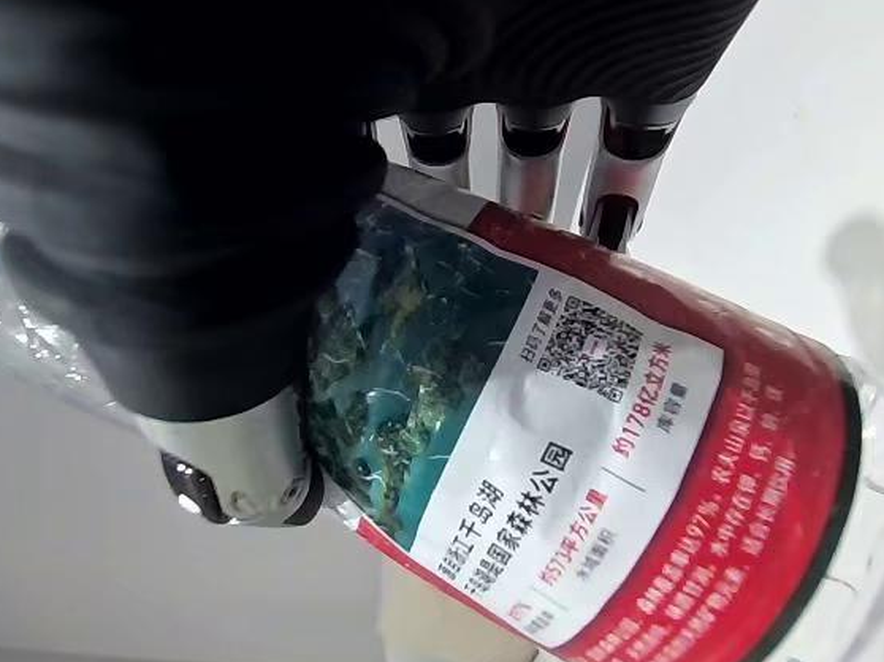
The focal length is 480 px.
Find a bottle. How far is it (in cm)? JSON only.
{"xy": [640, 474], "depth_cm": 6.8}
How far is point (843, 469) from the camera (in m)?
0.07
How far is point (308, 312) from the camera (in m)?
0.07
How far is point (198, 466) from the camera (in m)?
0.07
